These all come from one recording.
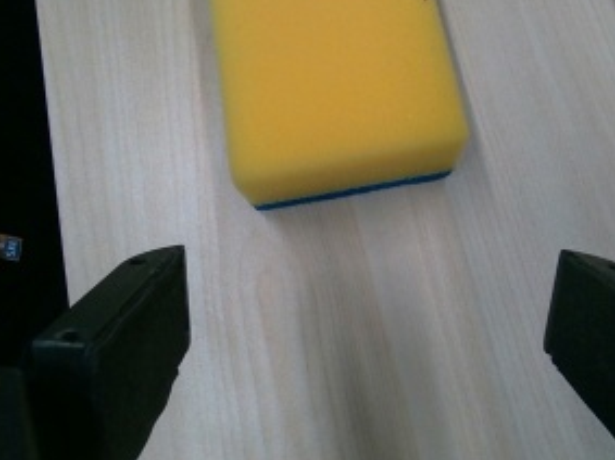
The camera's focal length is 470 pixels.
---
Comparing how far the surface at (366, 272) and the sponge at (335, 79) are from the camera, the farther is the surface at (366, 272).
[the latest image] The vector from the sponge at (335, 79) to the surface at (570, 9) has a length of 10.2 cm.
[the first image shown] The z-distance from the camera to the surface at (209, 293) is 16.6 cm.
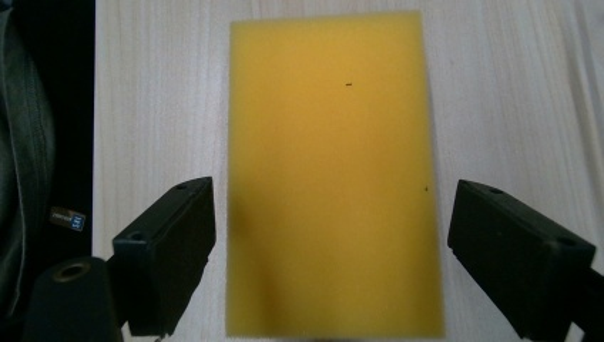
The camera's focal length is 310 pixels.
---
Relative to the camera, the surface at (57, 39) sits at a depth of 26.7 cm.
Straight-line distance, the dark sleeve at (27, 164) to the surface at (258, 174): 23.4 cm.
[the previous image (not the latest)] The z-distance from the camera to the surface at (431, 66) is 13.9 cm.
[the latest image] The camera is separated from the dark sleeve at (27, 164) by 23.6 cm.
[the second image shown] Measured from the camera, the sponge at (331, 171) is 10.4 cm away.
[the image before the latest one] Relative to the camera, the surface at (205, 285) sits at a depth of 16.7 cm.
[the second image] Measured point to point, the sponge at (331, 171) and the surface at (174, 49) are 10.5 cm apart.
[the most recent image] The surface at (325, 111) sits 10.7 cm from the camera.
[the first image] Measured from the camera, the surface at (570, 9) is 17.3 cm away.
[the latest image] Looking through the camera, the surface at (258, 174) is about 10.6 cm away.
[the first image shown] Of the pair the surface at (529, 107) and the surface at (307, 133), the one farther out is the surface at (529, 107).
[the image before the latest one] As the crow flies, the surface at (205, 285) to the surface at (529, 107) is 13.1 cm.
